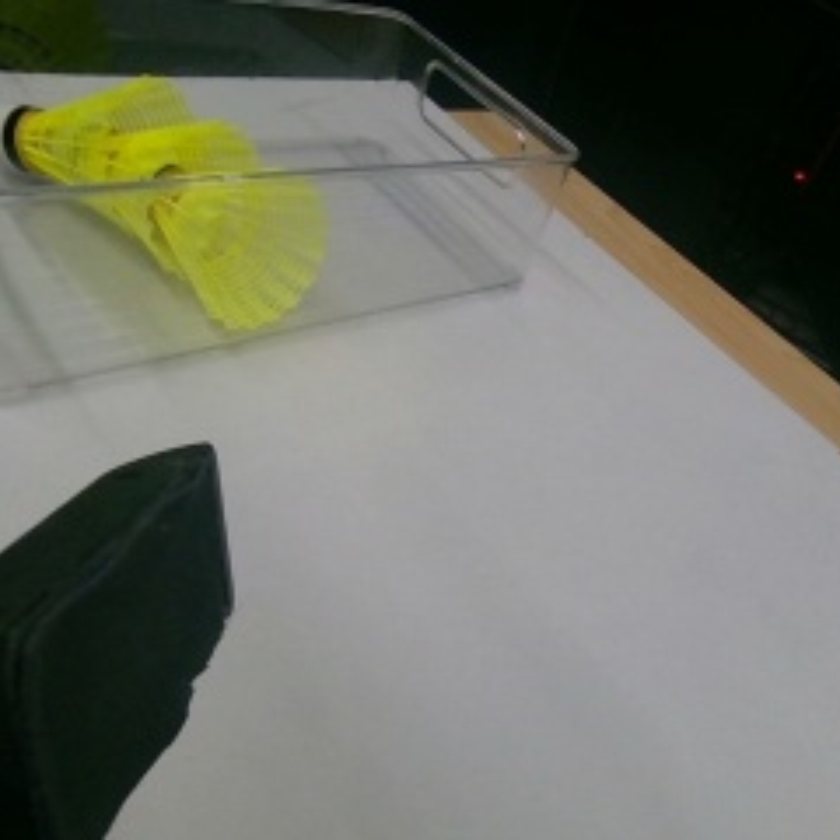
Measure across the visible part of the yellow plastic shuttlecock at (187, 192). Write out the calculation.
Physical size ≈ 12.4 cm
Endpoints: (71, 102), (305, 285)
Apparent size = sqrt((305 - 71)^2 + (285 - 102)^2) = 297 px
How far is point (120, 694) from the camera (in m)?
0.067
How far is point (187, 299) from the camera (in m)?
0.271
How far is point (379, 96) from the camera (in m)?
0.455
